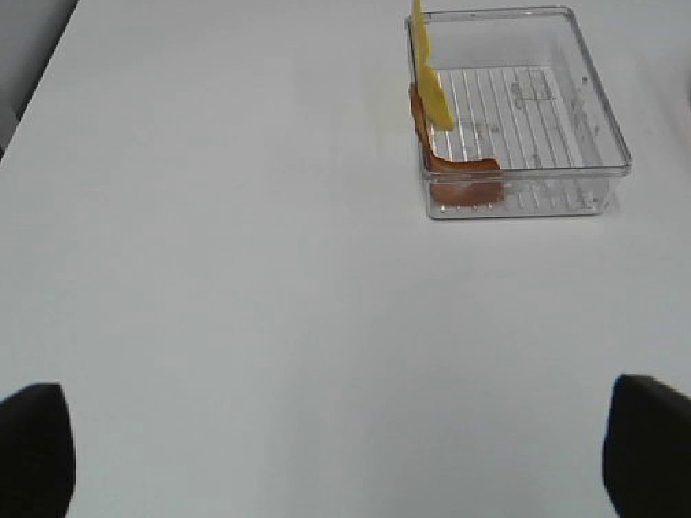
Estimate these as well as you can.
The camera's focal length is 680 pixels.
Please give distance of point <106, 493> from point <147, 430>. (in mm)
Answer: 37 millimeters
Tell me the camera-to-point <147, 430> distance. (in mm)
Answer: 376 millimeters
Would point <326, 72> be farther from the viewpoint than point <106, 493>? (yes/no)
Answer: Yes
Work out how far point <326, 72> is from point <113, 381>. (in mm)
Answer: 320 millimeters
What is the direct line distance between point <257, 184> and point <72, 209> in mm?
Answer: 133 millimeters
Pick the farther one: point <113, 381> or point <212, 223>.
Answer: Point <212, 223>
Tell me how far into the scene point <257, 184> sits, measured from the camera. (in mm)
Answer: 498 millimeters
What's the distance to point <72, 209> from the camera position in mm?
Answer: 486 millimeters
